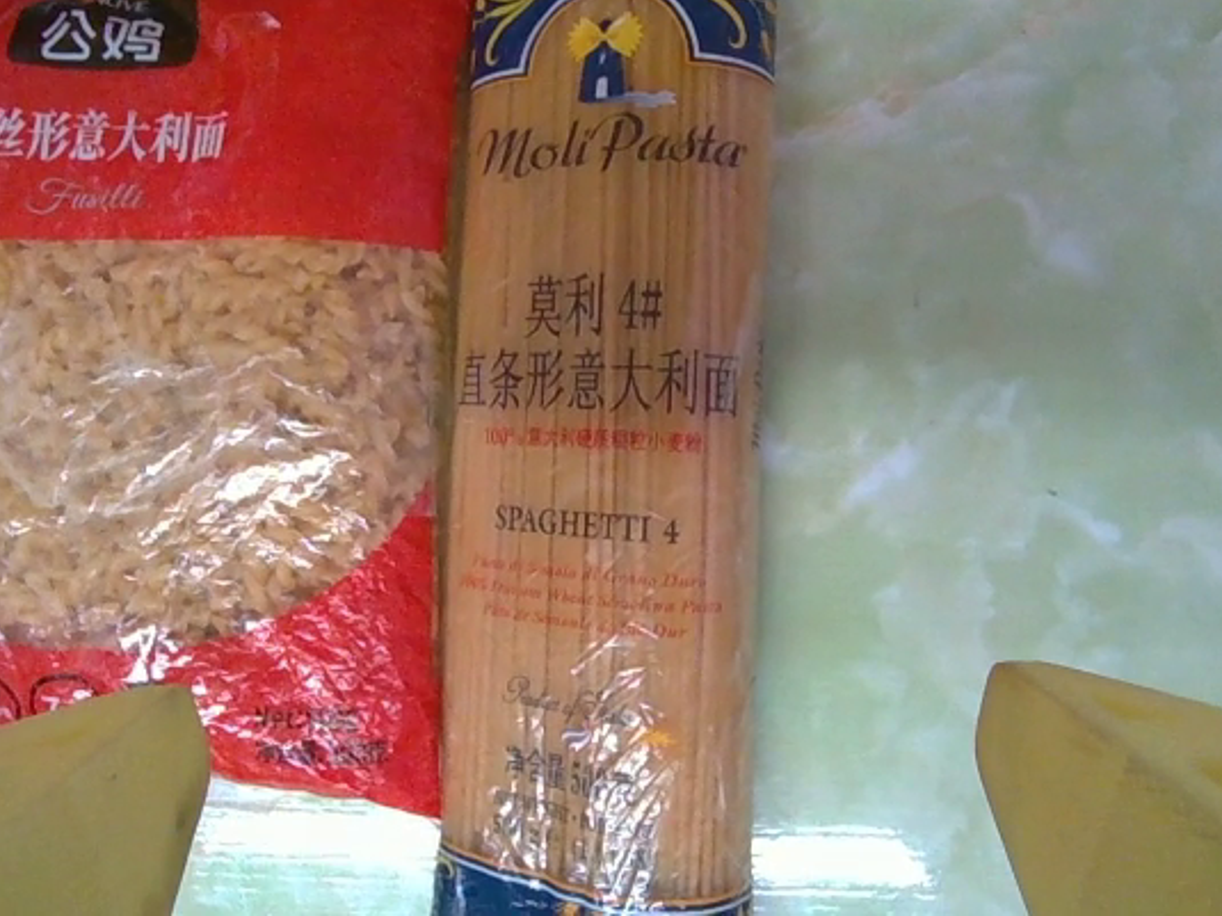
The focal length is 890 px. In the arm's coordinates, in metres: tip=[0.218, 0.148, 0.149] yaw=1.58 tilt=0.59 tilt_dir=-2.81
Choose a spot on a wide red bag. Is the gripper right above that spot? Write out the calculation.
Wide red bag: pixel (158, 195)
Where the gripper would land: (687, 588)
Error right in the image ≈ -0.129 m
Error up in the image ≈ 0.099 m
Image right, in the arm's axes = (cos(yaw), sin(yaw)) = (cos(1.58), sin(1.58)) = (-0.009, 1.000)
Image up, in the arm's axes = (-sin(yaw), cos(yaw)) = (-1.000, -0.009)
Move = error right × image right + error up × image up = -0.129 × (-0.009, 1.000) + 0.099 × (-1.000, -0.009) = (-0.098, -0.130) m
Target = tip + move = (0.218, 0.148) + (-0.098, -0.130) = (0.120, 0.018) m
Length of the move = √((-0.098)² + (-0.130)²) = 0.163 m
Lined up (within 0.02 m)? 0.163 ≥ 0.02, so no
